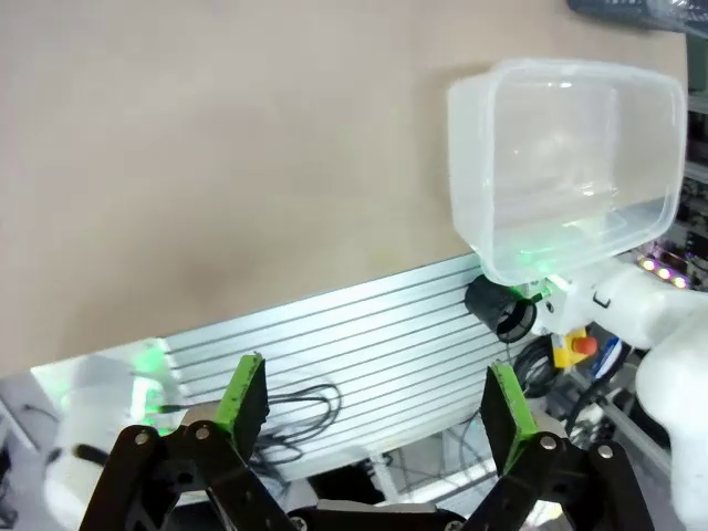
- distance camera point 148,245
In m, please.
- 0.350 meters
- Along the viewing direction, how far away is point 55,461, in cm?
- 36.5 centimeters
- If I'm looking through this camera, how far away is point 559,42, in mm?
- 352 millimeters
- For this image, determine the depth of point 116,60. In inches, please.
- 10.8 inches
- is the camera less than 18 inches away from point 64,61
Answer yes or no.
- yes
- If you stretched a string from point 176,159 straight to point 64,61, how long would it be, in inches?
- 5.8 inches
